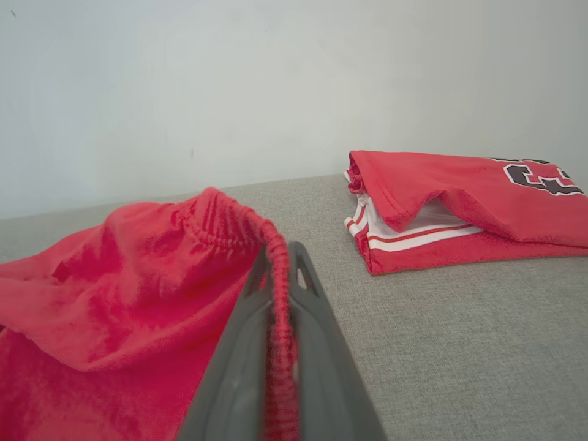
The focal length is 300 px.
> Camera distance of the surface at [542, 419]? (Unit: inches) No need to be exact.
Approx. 5 in
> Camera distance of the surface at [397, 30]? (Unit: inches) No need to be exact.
Approx. 18 in
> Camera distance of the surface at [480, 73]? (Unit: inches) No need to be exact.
Approx. 19 in
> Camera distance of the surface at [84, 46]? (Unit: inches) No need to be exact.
Approx. 18 in
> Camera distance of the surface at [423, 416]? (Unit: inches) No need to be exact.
Approx. 6 in
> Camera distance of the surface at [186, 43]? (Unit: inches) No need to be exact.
Approx. 18 in
